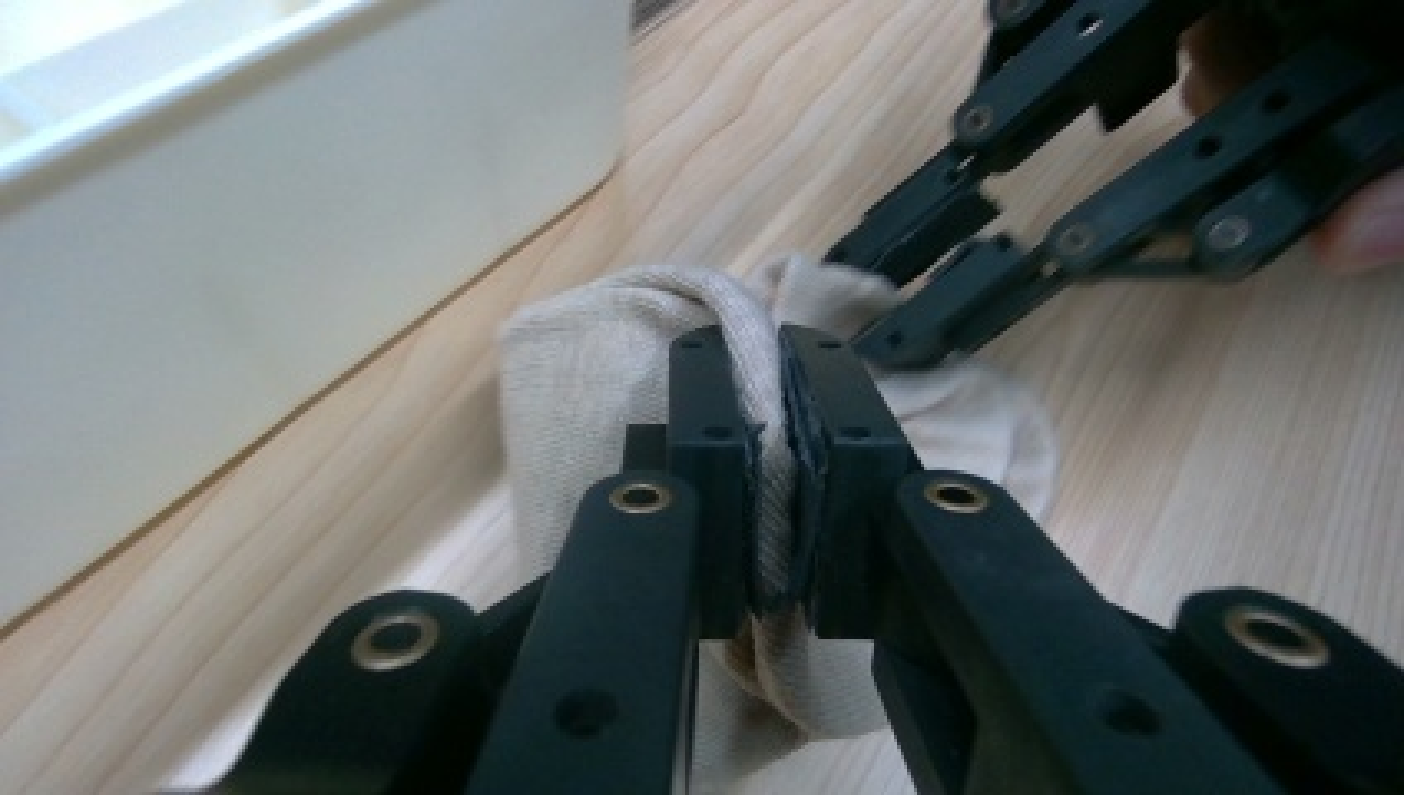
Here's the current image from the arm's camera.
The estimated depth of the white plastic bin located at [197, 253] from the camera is 10.7 centimeters.
